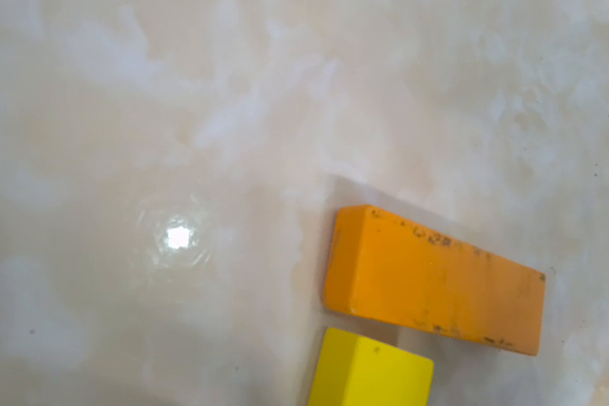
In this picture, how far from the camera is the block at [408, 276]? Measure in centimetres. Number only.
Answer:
11.1
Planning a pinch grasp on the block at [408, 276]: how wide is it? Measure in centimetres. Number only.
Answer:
2.7
